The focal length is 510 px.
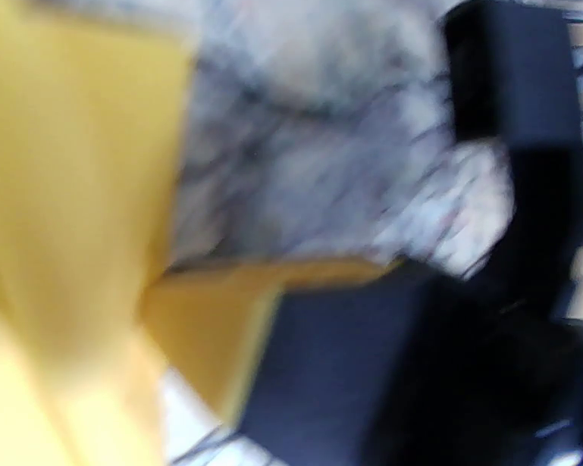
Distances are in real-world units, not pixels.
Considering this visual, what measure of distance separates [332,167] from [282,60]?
0.049m

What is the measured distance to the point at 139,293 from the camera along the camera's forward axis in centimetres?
12.9

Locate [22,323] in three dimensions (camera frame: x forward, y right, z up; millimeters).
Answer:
(104, -62, -21)

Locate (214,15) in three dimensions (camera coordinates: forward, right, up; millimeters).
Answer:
(133, -20, 62)

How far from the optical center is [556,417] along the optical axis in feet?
0.300

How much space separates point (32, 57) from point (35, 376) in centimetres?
7.6

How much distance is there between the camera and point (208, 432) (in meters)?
0.165

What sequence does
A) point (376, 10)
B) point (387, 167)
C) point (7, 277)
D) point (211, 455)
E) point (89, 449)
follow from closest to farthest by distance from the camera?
point (7, 277) → point (89, 449) → point (211, 455) → point (376, 10) → point (387, 167)

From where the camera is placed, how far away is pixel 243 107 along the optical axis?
0.491 ft

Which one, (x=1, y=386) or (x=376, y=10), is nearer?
(x=1, y=386)

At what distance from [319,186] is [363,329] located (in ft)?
0.286

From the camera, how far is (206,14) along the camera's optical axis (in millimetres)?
130

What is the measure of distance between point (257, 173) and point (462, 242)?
0.736ft

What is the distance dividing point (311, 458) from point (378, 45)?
0.166 metres

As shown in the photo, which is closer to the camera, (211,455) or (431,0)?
(211,455)

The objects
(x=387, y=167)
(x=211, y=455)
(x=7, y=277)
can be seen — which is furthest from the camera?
(x=387, y=167)

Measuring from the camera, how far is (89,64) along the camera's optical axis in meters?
0.106

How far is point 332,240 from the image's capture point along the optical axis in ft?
0.665

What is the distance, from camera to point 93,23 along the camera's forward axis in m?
0.104

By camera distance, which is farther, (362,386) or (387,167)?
(387,167)

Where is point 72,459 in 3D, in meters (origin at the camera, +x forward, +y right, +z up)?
(0.122, -0.060, -0.064)

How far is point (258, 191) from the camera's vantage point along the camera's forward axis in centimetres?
16.2

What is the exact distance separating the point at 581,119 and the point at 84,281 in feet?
0.443
